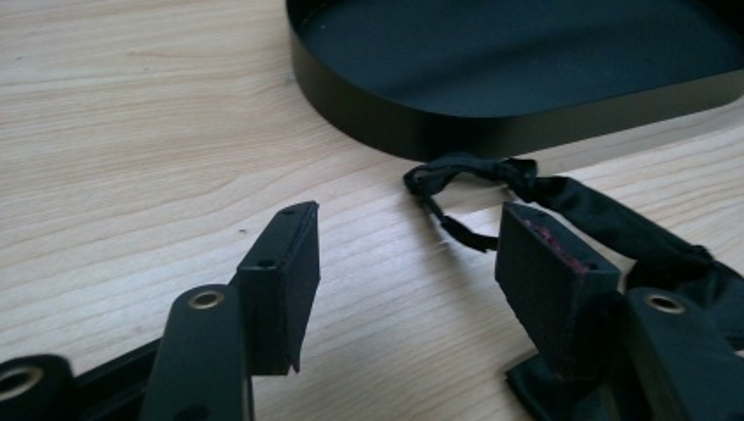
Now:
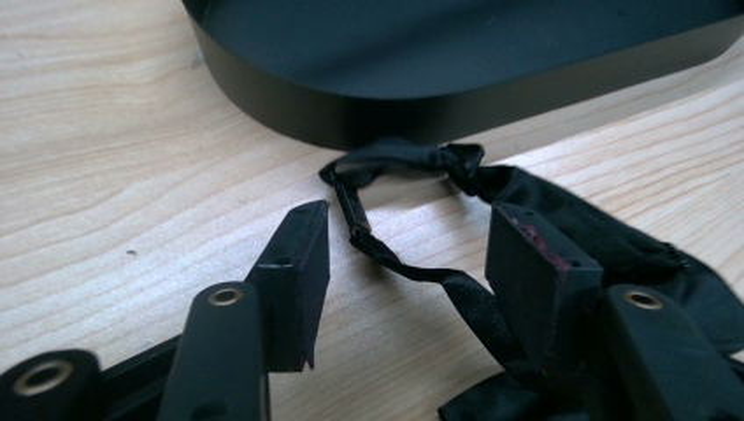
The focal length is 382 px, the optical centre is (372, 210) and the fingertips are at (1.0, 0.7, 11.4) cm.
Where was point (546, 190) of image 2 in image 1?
[596, 198]
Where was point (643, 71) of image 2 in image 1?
[668, 109]
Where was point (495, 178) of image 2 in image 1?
[551, 187]
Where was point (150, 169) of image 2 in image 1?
[254, 165]
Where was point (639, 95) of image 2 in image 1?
[666, 129]
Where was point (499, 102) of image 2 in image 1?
[551, 126]
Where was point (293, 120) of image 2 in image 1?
[375, 132]
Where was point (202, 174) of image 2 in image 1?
[298, 172]
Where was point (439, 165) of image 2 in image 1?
[501, 175]
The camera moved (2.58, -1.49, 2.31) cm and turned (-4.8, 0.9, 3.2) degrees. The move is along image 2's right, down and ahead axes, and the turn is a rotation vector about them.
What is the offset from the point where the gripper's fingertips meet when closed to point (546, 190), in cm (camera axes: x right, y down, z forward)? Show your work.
Match in image 1: (596, 198)
Lens distortion: small
With the camera's turn undone = (596, 198) rotated by (4.8, -0.9, -3.2) degrees = (588, 154)
Shift in x = 588 - 546 = 42 px
Pixels from centre = 588 - 372 = 216 px
Depth = (focal length * move right - pixels from centre * move ahead) / shift = (382 * 2.58 - 216 * 2.31) / 42 = (985.56 - 498.96) / 42 = 486.6 / 42 = 11.6 cm
Right of the camera = (x - centre x) * depth / focal length = (546 - 372) * 11.6 / 382 = 5.3 cm
Down from the camera = (y - centre y) * depth / focal length = (190 - 210) * 11.6 / 382 = -0.6 cm
Offset = (right, down, depth) - fingertips = (5.3, -0.6, 11.6) - (1.0, 0.7, 11.4) = (4.3, -1.3, 0.2) cm
If I closed now, would that point be between the fingertips? maybe
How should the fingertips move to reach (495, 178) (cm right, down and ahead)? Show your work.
Match in image 1: (551, 187)
Lens distortion: small
With the camera's turn undone = (551, 187) rotated by (4.8, -0.9, -3.2) degrees = (543, 145)
Shift in x = 543 - 495 = 48 px
Pixels from centre = 543 - 372 = 171 px
Depth = (focal length * move right - pixels from centre * move ahead) / shift = (382 * 2.58 - 171 * 2.31) / 48 = (985.56 - 395.01) / 48 = 590.55 / 48 = 12.3 cm
Right of the camera = (x - centre x) * depth / focal length = (495 - 372) * 12.3 / 382 = 4.0 cm
Down from the camera = (y - centre y) * depth / focal length = (178 - 210) * 12.3 / 382 = -1.0 cm
Offset = (right, down, depth) - fingertips = (4.0, -1.0, 12.3) - (1.0, 0.7, 11.4) = (3.0, -1.7, 0.9) cm
If I closed now, would that point be between the fingertips? maybe
